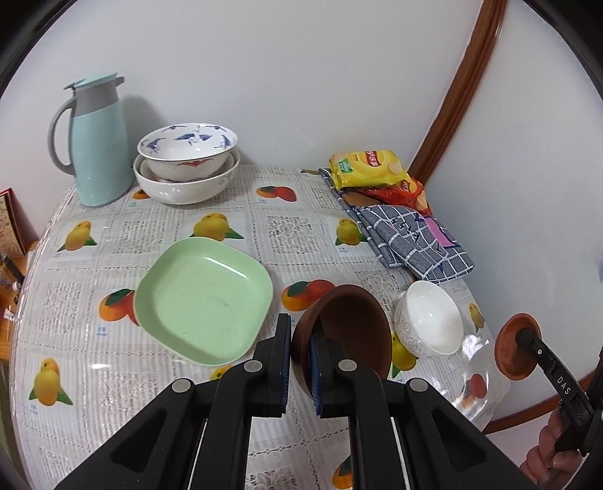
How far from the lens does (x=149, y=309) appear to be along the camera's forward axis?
21.5 cm

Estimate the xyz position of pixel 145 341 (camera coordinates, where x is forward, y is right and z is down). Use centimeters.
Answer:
(21.1, -17.2, 9.0)

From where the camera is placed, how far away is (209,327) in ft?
0.78

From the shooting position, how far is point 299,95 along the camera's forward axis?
41.3 centimetres

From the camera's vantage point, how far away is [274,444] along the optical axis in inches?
7.20

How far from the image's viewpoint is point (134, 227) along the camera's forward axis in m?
0.30

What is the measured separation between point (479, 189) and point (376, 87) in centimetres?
39.5

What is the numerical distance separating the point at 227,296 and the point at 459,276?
0.49m

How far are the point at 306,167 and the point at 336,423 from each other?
0.56m

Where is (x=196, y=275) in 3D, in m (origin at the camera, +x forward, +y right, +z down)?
(0.267, -0.125, 0.016)

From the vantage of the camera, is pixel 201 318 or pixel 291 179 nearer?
pixel 201 318

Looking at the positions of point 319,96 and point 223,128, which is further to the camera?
point 319,96

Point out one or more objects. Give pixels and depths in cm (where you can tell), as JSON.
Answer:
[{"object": "dark brown bowl", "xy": [354, 332], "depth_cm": 12.7}, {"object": "light blue jug", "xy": [97, 143]}, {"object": "folded checked cloth", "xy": [414, 238], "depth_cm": 43.8}, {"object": "white bowl", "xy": [429, 320], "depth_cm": 32.5}]

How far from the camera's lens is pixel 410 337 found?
0.859 ft

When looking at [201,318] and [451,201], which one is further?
[451,201]

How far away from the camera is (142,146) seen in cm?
29.2

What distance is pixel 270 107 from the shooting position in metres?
0.42

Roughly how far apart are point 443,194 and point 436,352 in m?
0.57
